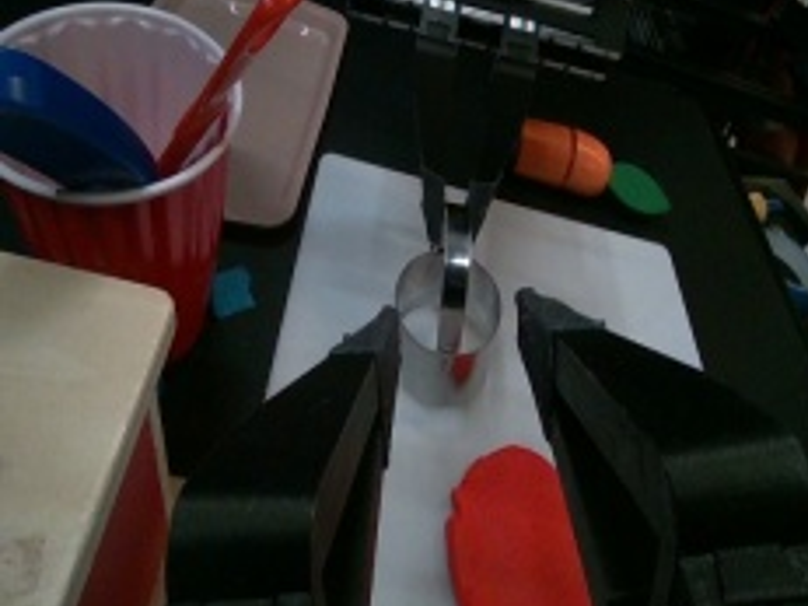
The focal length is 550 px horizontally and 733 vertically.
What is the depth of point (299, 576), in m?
0.069
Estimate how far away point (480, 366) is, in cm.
29.2
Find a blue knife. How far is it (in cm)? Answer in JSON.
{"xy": [50, 117], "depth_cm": 14.2}
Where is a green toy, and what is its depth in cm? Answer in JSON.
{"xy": [641, 190], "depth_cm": 43.0}
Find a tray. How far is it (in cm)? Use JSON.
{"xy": [260, 82], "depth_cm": 40.5}
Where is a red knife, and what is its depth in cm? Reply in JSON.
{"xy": [239, 50], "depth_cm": 16.5}
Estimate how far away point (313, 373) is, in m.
0.105
